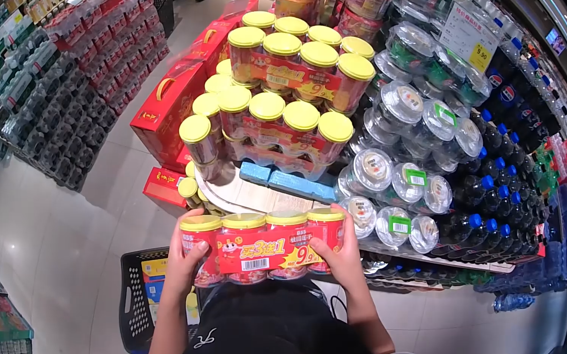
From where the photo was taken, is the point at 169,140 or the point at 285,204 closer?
the point at 285,204

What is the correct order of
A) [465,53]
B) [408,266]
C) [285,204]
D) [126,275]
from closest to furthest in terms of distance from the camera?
[465,53] → [285,204] → [408,266] → [126,275]

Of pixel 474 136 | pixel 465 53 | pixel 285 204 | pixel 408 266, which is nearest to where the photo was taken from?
pixel 465 53

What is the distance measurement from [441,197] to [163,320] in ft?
1.96

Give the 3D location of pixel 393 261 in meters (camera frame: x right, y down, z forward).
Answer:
(0.385, 0.289, 0.708)

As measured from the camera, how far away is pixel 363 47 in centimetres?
37.0

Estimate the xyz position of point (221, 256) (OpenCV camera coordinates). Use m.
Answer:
(-0.089, 0.115, 0.314)

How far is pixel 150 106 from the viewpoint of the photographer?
65.9 cm

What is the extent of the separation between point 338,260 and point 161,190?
0.73 metres

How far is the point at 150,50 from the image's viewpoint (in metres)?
1.66

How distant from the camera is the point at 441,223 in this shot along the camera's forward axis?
0.47 metres

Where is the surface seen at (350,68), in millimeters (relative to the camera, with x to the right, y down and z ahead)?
(112, -182, 346)

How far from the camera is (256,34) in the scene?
0.35m

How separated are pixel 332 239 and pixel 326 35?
0.37 m

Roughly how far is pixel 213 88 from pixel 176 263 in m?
0.38

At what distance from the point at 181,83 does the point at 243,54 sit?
452 millimetres

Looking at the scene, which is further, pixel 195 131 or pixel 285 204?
pixel 285 204

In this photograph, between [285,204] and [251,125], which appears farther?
[285,204]

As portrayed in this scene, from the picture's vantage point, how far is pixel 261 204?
1.967 ft

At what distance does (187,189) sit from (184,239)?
0.41 meters

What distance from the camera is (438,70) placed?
354 mm

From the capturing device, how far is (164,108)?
66.5cm

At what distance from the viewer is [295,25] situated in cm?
37.5
